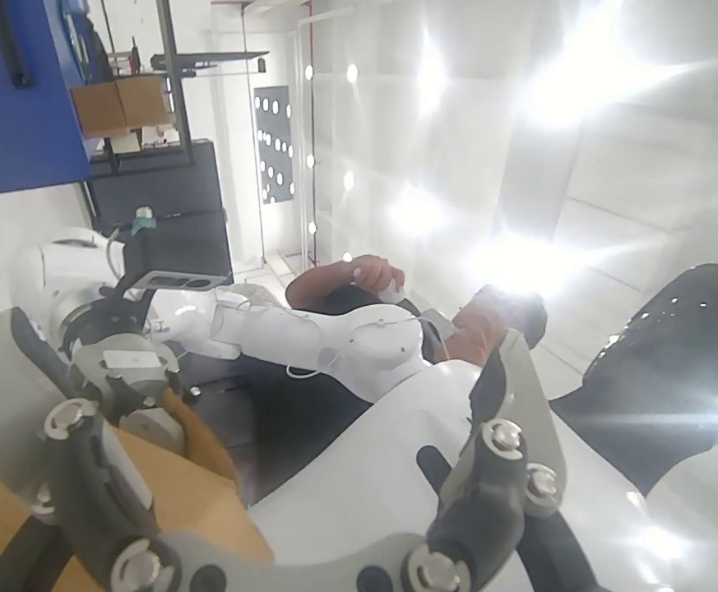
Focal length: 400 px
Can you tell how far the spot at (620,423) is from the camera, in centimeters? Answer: 46.3 cm
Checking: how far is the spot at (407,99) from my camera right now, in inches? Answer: 238.2 in
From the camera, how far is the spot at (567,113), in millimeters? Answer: 4858 mm
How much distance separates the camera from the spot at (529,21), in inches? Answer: 187.4 in
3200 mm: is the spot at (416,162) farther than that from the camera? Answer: yes
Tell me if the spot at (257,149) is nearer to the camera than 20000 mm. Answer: yes
